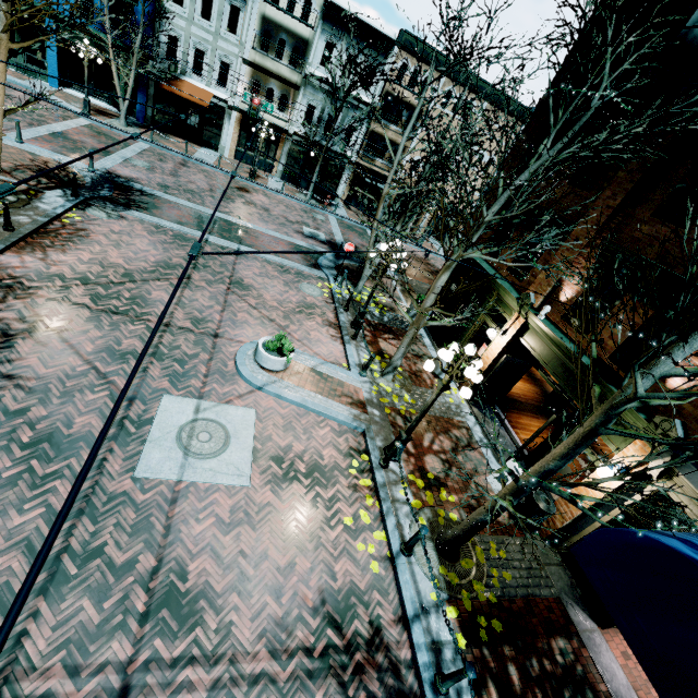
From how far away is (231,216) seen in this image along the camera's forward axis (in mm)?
17812

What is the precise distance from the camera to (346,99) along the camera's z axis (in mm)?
23297

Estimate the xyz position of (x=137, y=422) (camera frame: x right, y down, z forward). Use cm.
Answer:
(-428, 149, 708)

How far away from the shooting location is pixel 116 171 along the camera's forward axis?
16406 mm

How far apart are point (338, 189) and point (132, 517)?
92.7 feet

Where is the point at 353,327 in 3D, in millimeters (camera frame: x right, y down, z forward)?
(187, -811, 13312)

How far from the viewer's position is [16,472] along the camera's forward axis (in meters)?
5.59

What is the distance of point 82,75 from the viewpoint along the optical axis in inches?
918

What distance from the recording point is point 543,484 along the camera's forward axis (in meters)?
5.77

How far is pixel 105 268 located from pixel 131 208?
509 cm

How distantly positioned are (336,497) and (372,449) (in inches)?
67.0

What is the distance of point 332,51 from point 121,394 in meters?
30.2

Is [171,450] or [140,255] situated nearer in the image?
[171,450]

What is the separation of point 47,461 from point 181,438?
2.09 metres

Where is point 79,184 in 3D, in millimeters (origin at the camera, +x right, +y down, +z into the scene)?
(-10756, -6540, 13906)

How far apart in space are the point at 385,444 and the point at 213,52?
27.7 m

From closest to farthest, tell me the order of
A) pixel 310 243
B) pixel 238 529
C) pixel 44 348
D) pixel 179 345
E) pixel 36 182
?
pixel 238 529 → pixel 44 348 → pixel 179 345 → pixel 36 182 → pixel 310 243

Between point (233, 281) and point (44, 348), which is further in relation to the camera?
point (233, 281)

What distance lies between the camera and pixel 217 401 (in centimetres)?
828

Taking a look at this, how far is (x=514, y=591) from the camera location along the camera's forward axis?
733cm

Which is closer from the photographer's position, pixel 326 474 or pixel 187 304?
pixel 326 474

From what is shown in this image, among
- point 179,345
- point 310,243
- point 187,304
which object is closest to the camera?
point 179,345

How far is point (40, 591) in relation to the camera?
466 centimetres
